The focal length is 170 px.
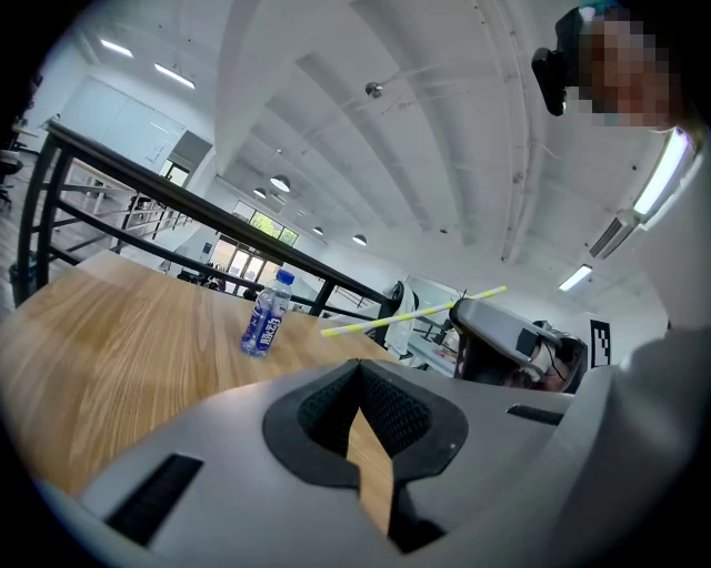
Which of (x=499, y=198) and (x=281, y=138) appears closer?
(x=499, y=198)

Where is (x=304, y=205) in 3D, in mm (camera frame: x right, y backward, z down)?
(-2034, -6161, -2989)

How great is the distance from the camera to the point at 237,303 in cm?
51.2

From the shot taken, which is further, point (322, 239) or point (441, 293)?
point (322, 239)

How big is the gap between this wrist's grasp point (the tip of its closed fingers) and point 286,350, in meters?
0.407

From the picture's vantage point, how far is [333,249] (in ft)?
22.191

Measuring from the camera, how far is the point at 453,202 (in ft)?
10.672

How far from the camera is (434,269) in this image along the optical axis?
4.892 metres

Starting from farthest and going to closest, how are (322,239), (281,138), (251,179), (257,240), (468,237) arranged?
(322,239) > (251,179) > (468,237) > (281,138) > (257,240)

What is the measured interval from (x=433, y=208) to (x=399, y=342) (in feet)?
13.734

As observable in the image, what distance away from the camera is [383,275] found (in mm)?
5728

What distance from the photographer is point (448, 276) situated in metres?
4.644

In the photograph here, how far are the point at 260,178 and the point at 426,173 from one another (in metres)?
5.401

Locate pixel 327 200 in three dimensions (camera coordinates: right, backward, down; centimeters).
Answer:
(-104.7, -562.3, -290.5)

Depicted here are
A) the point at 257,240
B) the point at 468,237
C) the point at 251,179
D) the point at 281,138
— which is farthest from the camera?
the point at 251,179

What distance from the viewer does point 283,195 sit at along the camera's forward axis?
560.9 centimetres

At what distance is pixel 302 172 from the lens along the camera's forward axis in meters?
4.448

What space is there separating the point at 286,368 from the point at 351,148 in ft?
14.320

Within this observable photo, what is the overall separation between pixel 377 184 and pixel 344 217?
2.504 m

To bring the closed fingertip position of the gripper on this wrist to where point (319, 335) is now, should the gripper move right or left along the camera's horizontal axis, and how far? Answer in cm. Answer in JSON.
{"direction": "left", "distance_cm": 15.7}

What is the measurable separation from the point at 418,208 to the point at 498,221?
6.924 ft

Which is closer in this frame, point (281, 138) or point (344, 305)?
point (281, 138)

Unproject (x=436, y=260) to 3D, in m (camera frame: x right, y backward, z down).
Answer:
(2.473, -4.912, -0.654)

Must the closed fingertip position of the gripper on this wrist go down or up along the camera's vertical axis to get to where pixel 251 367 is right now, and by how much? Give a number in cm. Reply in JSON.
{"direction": "down", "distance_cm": 13.0}

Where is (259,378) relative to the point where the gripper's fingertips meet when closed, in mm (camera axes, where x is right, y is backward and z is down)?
(-203, -172, 144)

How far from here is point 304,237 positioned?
693.4 centimetres

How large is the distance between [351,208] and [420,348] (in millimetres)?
5423
